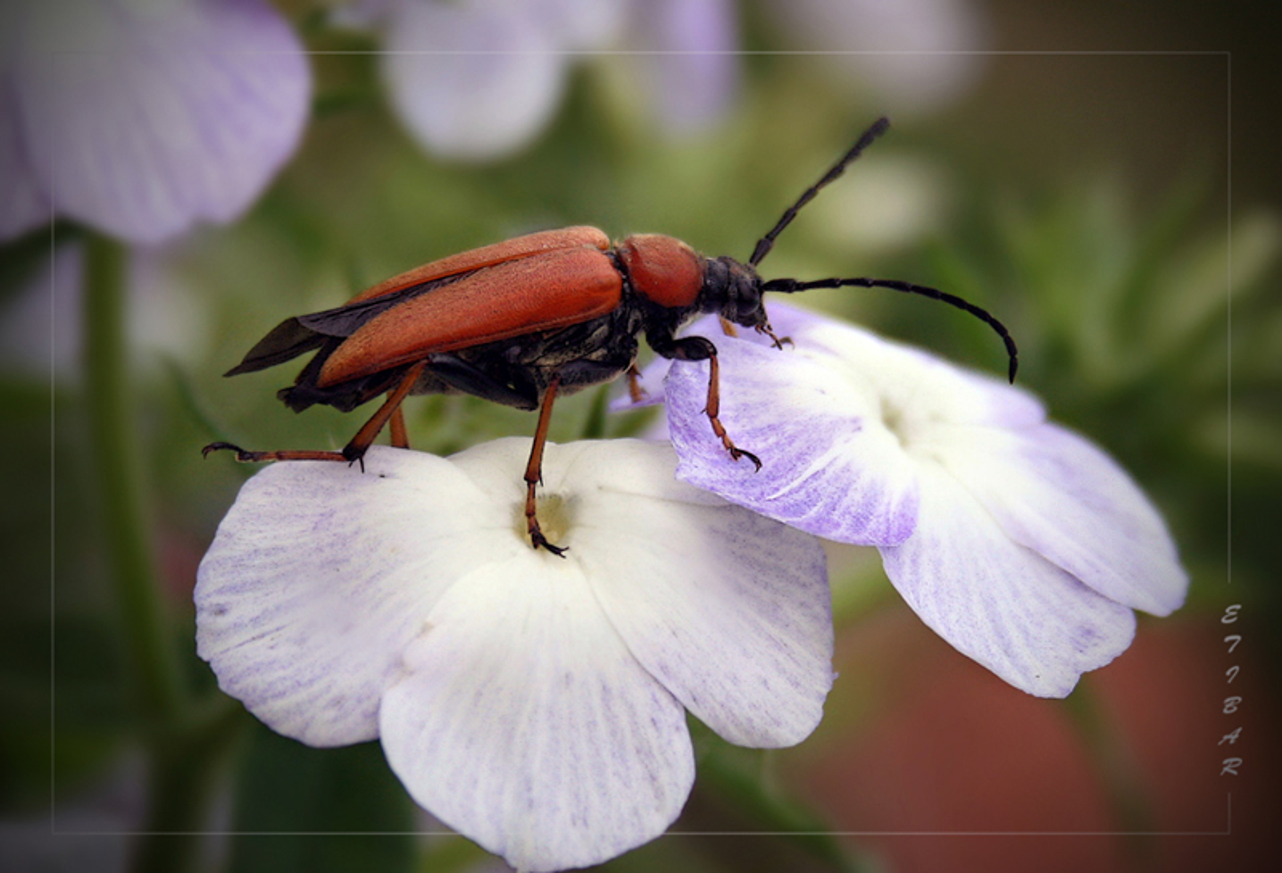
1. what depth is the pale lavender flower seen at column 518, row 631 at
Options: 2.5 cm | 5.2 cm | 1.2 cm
5.2 cm
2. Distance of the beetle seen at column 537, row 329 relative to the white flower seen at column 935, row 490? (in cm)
1.5 cm
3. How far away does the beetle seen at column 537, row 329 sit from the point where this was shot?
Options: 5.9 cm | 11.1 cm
5.9 cm
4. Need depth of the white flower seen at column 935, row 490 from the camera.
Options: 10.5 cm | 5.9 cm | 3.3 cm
5.9 cm
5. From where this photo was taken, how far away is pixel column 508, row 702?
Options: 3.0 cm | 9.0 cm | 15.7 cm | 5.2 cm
5.2 cm
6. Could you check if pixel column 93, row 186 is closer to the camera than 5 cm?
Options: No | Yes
No
